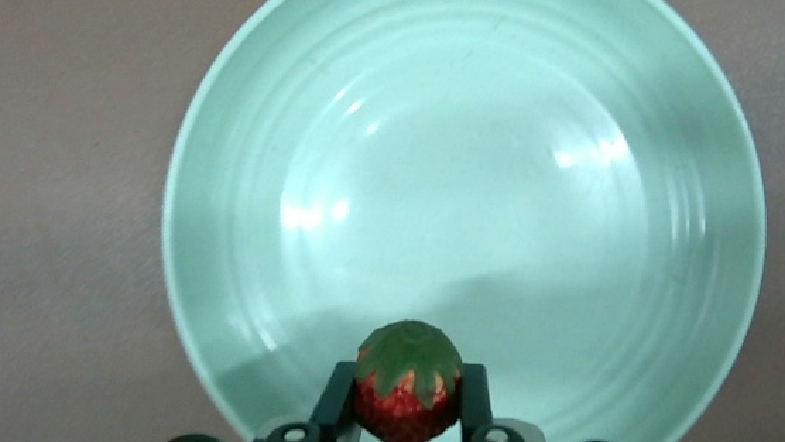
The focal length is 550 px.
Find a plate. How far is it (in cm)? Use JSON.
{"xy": [552, 147], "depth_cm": 20.2}
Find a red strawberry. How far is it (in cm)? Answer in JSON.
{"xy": [407, 386], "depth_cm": 13.9}
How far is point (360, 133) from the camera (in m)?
0.198
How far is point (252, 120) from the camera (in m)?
0.188
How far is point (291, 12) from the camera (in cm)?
17.7
